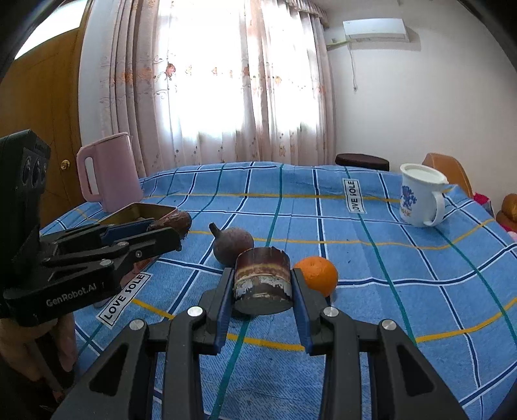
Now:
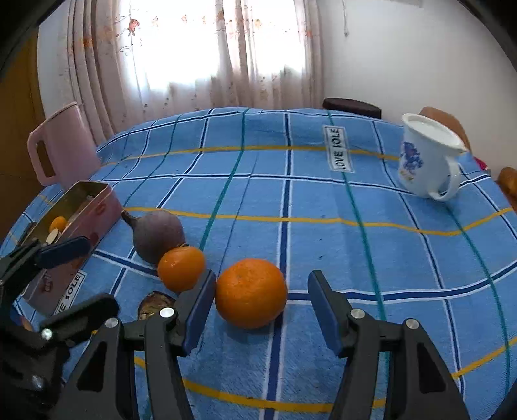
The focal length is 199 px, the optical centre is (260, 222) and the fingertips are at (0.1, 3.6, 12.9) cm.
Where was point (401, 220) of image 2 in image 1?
[402, 241]
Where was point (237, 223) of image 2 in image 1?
[288, 243]
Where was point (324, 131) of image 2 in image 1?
[343, 183]
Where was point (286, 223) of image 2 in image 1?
[323, 244]
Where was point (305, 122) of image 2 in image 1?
[329, 177]
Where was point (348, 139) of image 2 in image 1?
[361, 189]
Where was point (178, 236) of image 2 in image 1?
[252, 245]
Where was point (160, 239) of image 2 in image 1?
[241, 244]
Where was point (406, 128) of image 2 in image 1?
[403, 175]
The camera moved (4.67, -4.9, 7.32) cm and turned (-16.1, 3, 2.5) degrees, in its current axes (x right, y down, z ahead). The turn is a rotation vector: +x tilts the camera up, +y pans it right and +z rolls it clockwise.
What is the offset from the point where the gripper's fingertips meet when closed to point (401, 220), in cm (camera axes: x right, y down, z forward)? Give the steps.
Match in image 1: (402, 241)
Lens distortion: too large to triangulate
Depth: about 18.1 cm
Right of the camera: about 15.6 cm
Down from the camera: about -0.2 cm
From the fingertips = (right, down, depth) - fingertips = (15.6, -0.2, 18.1) - (0.1, 3.6, 12.9) = (15.5, -3.8, 5.2) cm
Between the fingers? no
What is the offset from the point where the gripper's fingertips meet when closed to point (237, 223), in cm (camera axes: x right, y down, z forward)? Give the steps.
Match in image 1: (288, 243)
Lens distortion: small
Corrected for the turn = (288, 243) rotated by (16.1, -3, -2.5) degrees = (277, 186)
Shift in x = 277 - 237 = 40 px
Pixels from centre = 277 - 260 = 17 px
Depth = (focal length * move right - pixels from centre * move ahead) / shift = (199 * 4.67 - 17 * 7.32) / 40 = (929.33 - 124.44) / 40 = 804.89 / 40 = 20.1 cm
Right of the camera = (x - centre x) * depth / focal length = (237 - 260) * 20.1 / 199 = -2.3 cm
Down from the camera = (y - centre y) * depth / focal length = (223 - 222) * 20.1 / 199 = 0.1 cm
From the fingertips = (right, down, depth) - fingertips = (-2.3, 0.1, 20.1) - (0.1, 3.6, 12.9) = (-2.4, -3.5, 7.2) cm
Between the fingers? no
